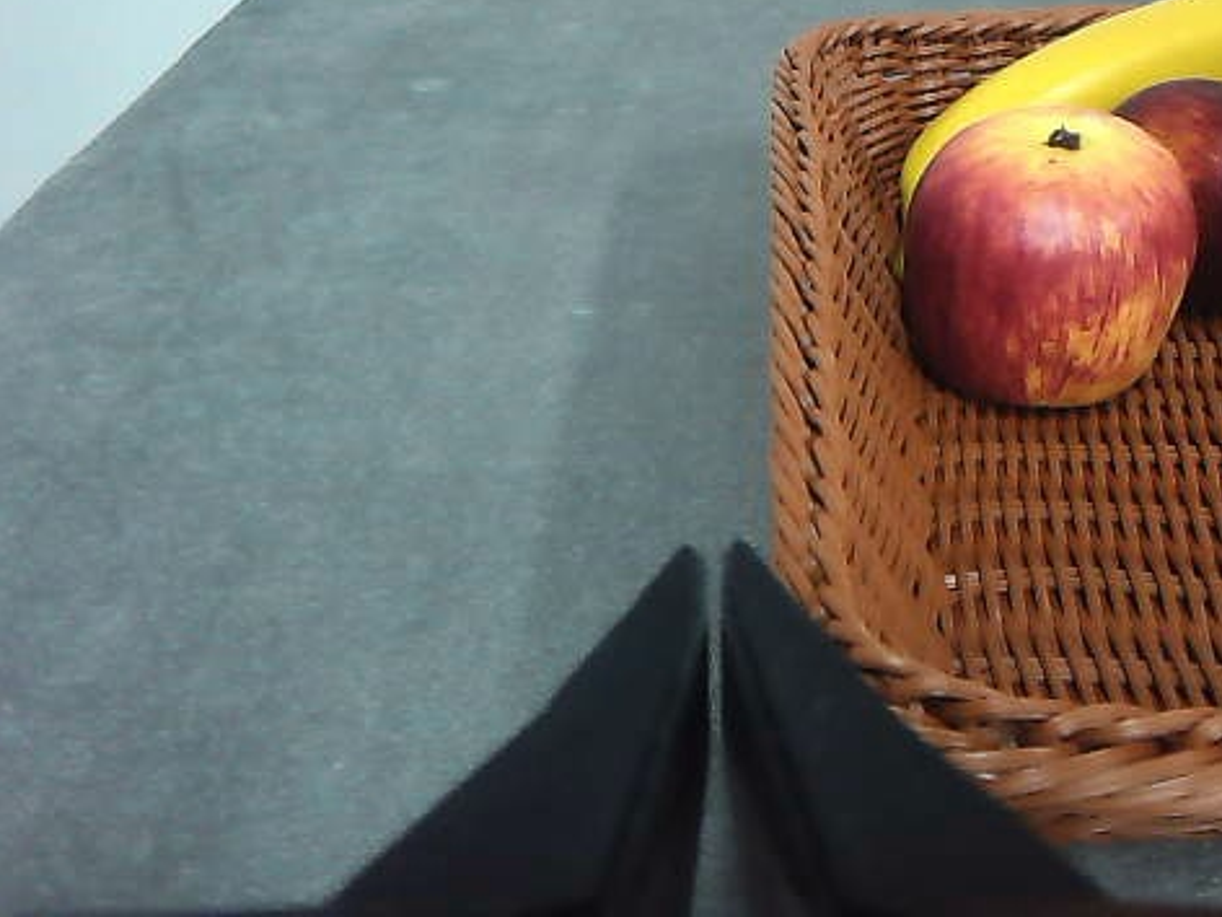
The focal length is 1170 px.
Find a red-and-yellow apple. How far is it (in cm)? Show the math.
Location: (1049, 229)
Edge pixels: (1049, 107), (1049, 405)
Size in pixels = 405 - 107 = 298 px
True size ≈ 7.5 cm
Distance = focal length * true size / size in pixels = 1170 * 7.5 / 298 = 29.4 cm
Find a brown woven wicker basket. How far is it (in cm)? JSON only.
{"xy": [1218, 599], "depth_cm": 25.5}
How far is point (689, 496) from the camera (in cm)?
30.1
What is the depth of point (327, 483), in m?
0.313
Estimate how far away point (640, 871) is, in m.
0.081
